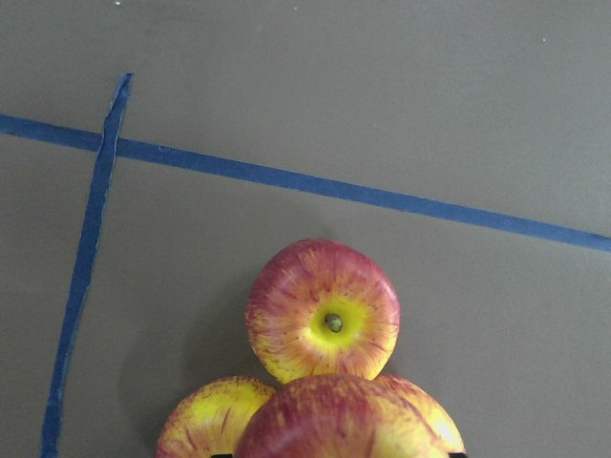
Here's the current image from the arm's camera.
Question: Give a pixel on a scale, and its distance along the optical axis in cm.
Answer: I'd need a view that shows the scale, and this one doesn't.

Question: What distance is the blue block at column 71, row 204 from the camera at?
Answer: I can't find the blue block in this picture.

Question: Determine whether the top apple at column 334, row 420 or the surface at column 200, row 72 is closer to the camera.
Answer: the top apple at column 334, row 420

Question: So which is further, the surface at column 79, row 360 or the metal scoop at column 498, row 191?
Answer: No metal scoop in view, so I can't say.

